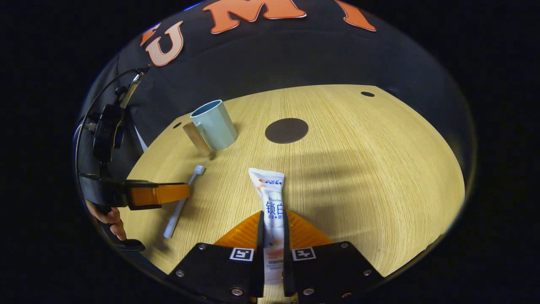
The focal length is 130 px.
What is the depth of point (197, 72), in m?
0.407
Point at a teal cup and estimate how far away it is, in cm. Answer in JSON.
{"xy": [211, 118], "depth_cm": 21.7}
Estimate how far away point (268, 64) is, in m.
0.395
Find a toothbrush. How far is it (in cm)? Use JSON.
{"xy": [199, 169], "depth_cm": 23.0}
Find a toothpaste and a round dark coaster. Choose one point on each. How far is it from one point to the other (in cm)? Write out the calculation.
Toothpaste: at (267, 180), depth: about 15.9 cm
Round dark coaster: at (285, 131), depth: about 26.7 cm
Offset in the image plane: about 9.6 cm
Depth offset = 26.7 - 15.9 = 10.8 cm
Total distance = sqrt(offset in the image plane^2 + depth offset^2) = sqrt(9.6^2 + 10.8^2) = 14.4 cm
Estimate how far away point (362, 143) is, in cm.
19.9
